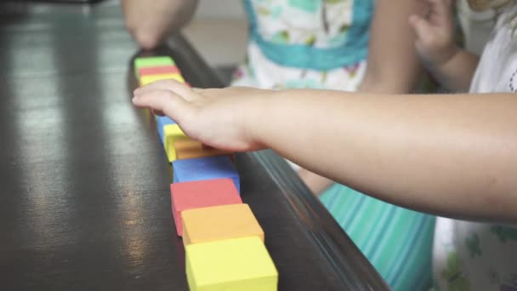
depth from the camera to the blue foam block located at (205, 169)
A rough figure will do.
About 57 centimeters

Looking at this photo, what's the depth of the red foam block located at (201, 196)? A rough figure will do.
About 53 centimeters

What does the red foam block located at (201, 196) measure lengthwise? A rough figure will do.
About 4 centimeters

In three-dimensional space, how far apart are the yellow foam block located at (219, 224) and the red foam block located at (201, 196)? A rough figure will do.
About 4 centimeters

